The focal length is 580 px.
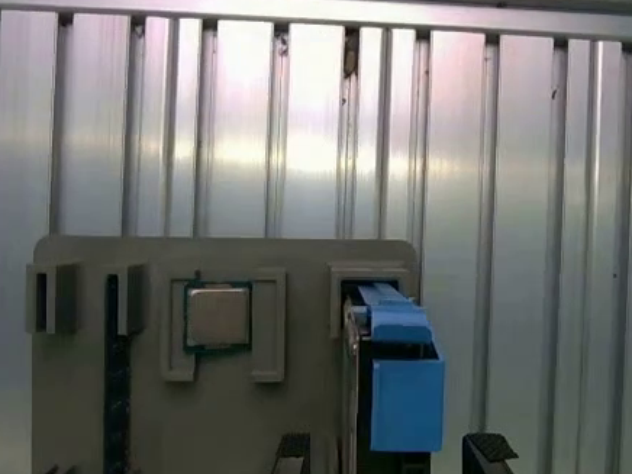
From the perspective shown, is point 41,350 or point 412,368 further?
point 41,350

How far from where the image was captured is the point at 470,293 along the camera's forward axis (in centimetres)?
32.2

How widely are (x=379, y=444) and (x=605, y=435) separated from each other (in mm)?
224

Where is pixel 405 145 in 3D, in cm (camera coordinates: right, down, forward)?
(5.1, -5.2, 32.3)

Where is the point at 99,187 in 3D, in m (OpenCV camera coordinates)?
(-0.120, -0.027, 0.327)

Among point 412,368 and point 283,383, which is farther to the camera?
point 283,383

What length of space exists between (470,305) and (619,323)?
0.09 meters

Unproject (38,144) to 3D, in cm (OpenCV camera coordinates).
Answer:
(-15.4, -5.2, 32.8)

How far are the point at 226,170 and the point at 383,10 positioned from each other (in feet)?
0.41

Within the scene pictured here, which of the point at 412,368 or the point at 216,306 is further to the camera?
the point at 216,306

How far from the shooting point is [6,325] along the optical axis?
32.9cm

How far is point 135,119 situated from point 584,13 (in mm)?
263

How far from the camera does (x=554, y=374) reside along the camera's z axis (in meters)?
0.32

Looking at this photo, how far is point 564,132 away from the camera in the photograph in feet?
1.06

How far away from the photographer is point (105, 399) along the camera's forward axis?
0.29 metres

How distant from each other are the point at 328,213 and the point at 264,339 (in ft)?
0.25

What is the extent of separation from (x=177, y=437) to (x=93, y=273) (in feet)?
0.33

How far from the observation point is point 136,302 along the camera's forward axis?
308mm

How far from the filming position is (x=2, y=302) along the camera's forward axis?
0.33 meters

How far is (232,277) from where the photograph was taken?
1.030 ft

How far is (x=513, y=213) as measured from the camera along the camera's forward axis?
322 millimetres
